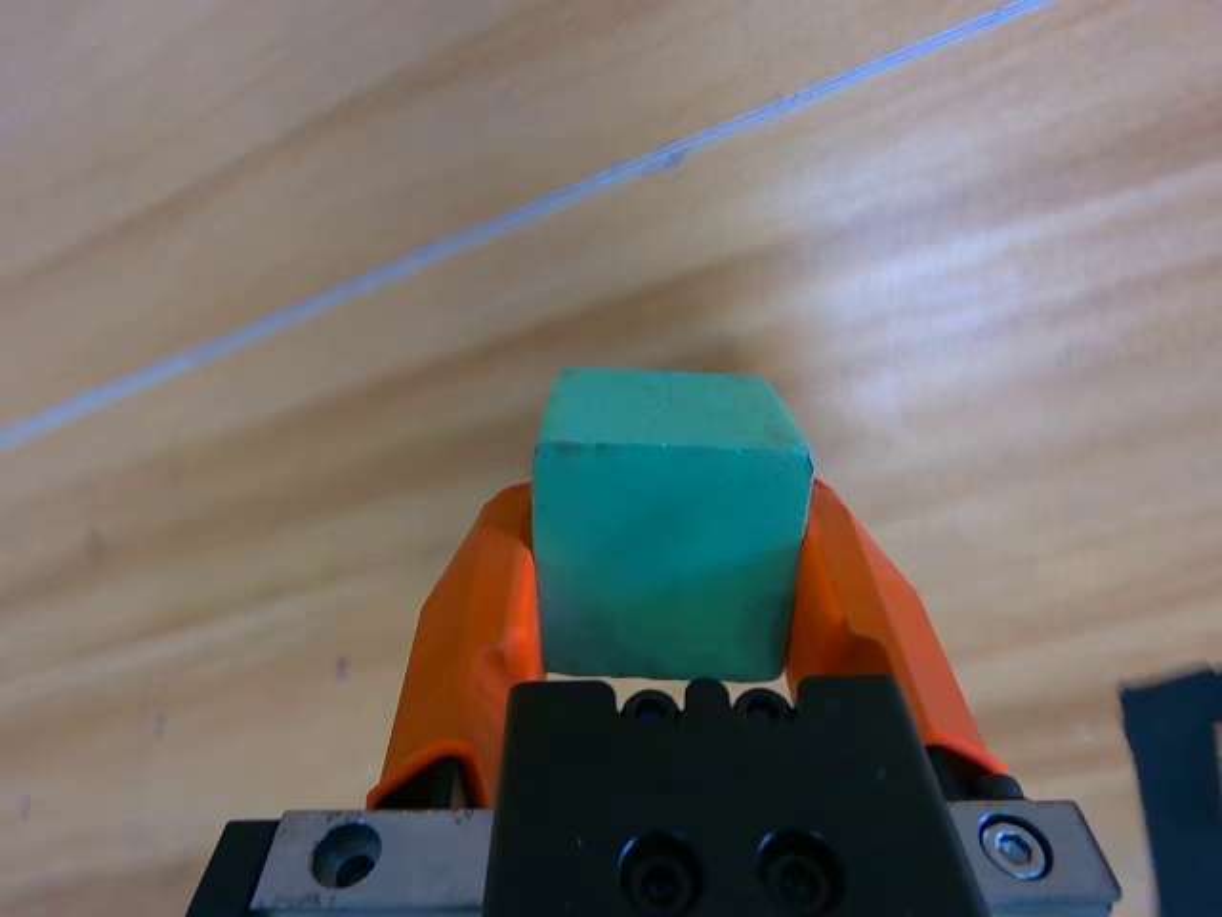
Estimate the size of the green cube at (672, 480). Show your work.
Real size: about 5.1 cm
Opposite edges: (665, 678), (676, 372)
Size in the image = sqrt((676 - 665)^2 + (678 - 372)^2) = 306 px
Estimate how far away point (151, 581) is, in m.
0.20
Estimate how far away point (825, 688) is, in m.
0.08
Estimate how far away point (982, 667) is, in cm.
18.4
